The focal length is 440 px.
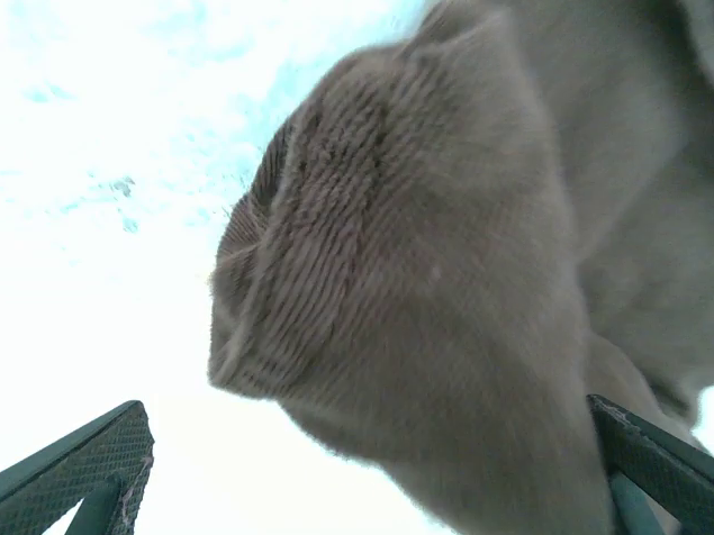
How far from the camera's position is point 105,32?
13.3 centimetres

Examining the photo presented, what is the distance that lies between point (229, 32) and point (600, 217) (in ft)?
0.510

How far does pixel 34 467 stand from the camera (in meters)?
0.065

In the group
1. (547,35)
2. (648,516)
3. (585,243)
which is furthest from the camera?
(585,243)

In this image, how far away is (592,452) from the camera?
8.6cm

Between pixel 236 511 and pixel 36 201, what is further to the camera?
pixel 236 511

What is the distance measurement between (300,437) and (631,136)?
178 mm

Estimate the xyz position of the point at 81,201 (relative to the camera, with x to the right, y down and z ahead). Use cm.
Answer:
(-8.8, -2.1, 14.0)

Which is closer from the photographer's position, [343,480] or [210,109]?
[210,109]

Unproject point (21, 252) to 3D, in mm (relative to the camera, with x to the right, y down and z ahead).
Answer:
(-106, -5, 138)

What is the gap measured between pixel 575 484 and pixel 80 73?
169 mm

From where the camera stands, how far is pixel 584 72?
6.50 inches

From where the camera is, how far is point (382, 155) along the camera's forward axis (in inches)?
3.55

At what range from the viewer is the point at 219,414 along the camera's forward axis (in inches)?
6.53

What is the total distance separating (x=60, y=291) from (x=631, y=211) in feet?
0.713

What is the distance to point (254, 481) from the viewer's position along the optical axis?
175 millimetres

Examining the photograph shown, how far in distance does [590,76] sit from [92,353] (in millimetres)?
207

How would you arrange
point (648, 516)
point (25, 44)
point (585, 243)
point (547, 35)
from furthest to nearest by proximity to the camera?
point (585, 243)
point (547, 35)
point (25, 44)
point (648, 516)

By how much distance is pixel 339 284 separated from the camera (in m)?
0.088

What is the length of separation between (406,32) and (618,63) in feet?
0.271

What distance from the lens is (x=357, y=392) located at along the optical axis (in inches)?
3.56

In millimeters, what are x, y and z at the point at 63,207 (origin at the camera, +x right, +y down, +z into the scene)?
(-94, -19, 139)
